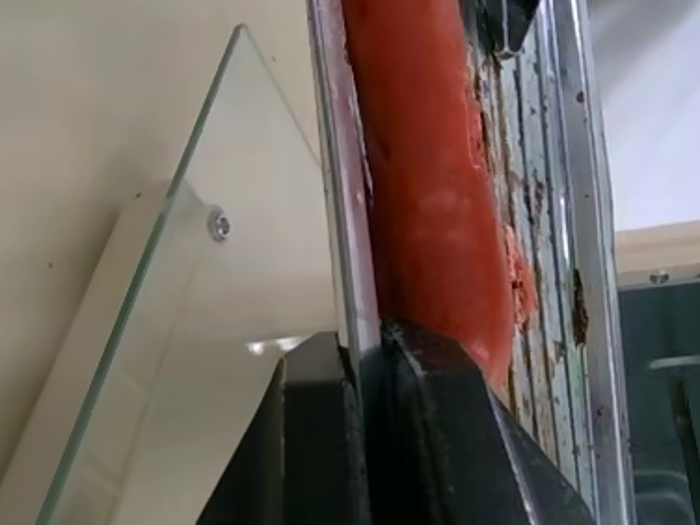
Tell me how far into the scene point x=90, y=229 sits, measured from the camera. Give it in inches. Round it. 8 inches
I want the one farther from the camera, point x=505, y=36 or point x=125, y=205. point x=125, y=205
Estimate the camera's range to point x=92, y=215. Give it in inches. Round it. 8 inches
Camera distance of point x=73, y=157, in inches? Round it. 8 inches
